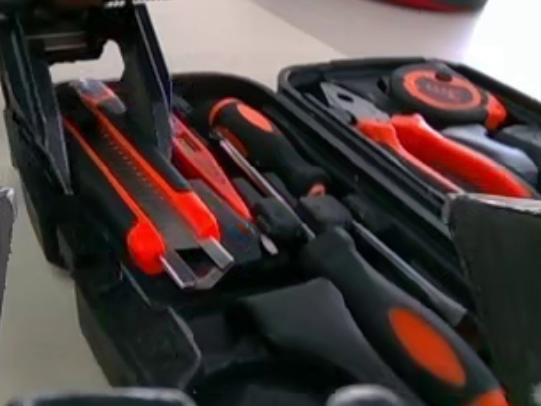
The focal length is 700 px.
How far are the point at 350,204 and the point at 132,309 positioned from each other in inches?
4.39

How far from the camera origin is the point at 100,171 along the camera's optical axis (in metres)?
0.250

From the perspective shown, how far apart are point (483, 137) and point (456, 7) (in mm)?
348

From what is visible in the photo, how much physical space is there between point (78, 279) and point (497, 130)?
259 millimetres

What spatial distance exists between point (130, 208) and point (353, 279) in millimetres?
79

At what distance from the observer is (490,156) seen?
34.7 centimetres

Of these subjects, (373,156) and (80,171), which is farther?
(373,156)

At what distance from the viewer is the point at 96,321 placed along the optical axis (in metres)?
0.213

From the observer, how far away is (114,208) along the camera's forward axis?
237 mm

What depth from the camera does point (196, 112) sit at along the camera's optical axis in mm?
338

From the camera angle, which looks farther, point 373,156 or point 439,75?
point 439,75

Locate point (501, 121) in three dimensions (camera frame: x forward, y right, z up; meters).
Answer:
(0.405, 0.127, 0.046)

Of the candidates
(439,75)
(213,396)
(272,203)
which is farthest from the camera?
(439,75)

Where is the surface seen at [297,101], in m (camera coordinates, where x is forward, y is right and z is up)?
(0.352, 0.012, 0.051)

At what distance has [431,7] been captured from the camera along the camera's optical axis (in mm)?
678

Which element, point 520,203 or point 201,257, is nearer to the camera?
point 520,203

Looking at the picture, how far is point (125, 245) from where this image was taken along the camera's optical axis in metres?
0.229

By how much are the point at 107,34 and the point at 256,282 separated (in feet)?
0.404

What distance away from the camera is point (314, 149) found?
1.070 feet

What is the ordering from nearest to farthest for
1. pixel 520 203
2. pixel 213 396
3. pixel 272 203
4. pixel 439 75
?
pixel 520 203 → pixel 213 396 → pixel 272 203 → pixel 439 75

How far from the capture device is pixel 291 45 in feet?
1.678

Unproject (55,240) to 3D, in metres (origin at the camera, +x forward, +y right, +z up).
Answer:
(0.244, -0.077, -0.013)

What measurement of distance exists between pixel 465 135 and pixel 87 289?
0.728 ft
